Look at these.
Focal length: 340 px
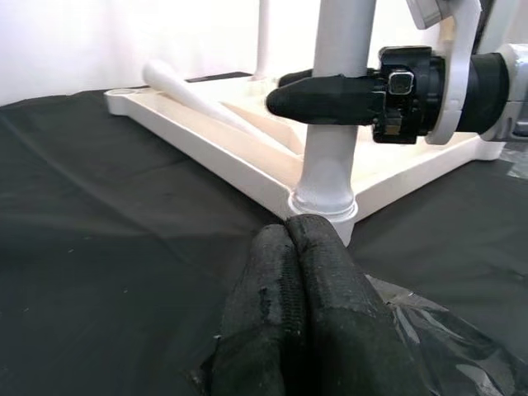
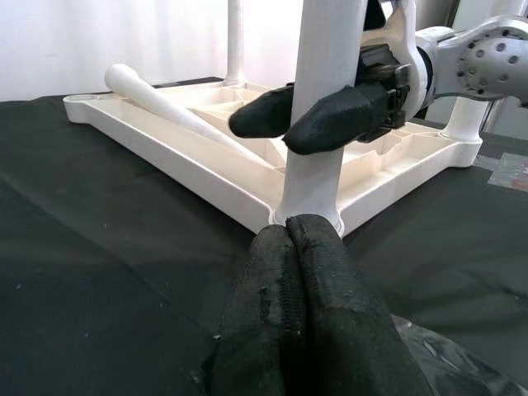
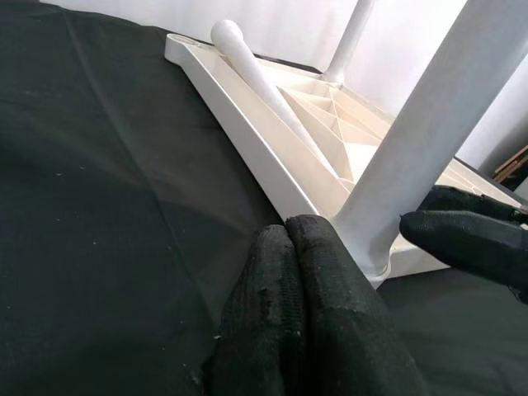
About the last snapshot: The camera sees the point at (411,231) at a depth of 0.17 meters.
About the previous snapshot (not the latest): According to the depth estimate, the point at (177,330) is 0.22 meters from the camera.
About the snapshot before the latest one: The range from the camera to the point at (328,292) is 0.06 meters.
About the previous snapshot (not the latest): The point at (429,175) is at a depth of 0.43 meters.
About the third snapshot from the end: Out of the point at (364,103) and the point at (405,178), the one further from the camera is the point at (405,178).
